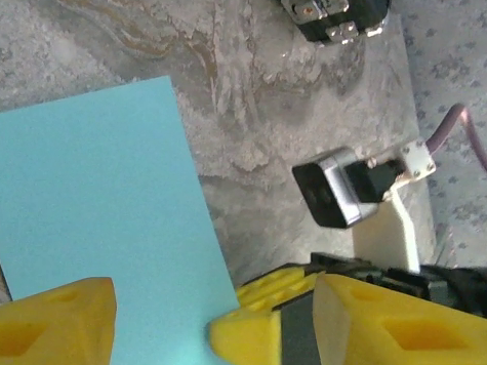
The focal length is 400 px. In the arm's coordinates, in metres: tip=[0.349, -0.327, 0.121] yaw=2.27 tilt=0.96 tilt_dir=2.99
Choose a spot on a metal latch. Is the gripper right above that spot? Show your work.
Metal latch: pixel (319, 0)
Where the gripper would land: (27, 255)
Gap right in the picture ≈ 0.168 m
Gap up in the picture ≈ 0.154 m
Picture right, in the arm's axes = (cos(yaw), sin(yaw)) = (cos(2.27), sin(2.27)) = (-0.644, 0.765)
Picture up, in the arm's axes = (-sin(yaw), cos(yaw)) = (-0.765, -0.644)
Move = gap right · picture right + gap up · picture up = 0.168 · (-0.644, 0.765) + 0.154 · (-0.765, -0.644) = (-0.226, 0.029) m
Goal = tip + move = (0.349, -0.327) + (-0.226, 0.029) = (0.123, -0.298) m
Distance to move = √((-0.226)² + 0.029²) = 0.228 m
Lined up (within 0.02 m)? 0.228 ≥ 0.02, so no
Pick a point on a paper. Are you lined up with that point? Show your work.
Paper: pixel (84, 179)
Where the gripper would land: (27, 255)
Gap right in the picture ≈ 0.024 m
Gap up in the picture ≈ 0.030 m
Picture right, in the arm's axes = (cos(yaw), sin(yaw)) = (cos(2.27), sin(2.27)) = (-0.644, 0.765)
Picture up, in the arm's axes = (-sin(yaw), cos(yaw)) = (-0.765, -0.644)
Move = gap right · picture right + gap up · picture up = 0.024 · (-0.644, 0.765) + 0.030 · (-0.765, -0.644) = (-0.038, -0.001) m
Goal = tip + move = (0.349, -0.327) + (-0.038, -0.001) = (0.311, -0.328) m
Distance to move = √((-0.038)² + (-0.001)²) = 0.038 m
Lined up (within 0.02 m)? 0.038 ≥ 0.02, so no
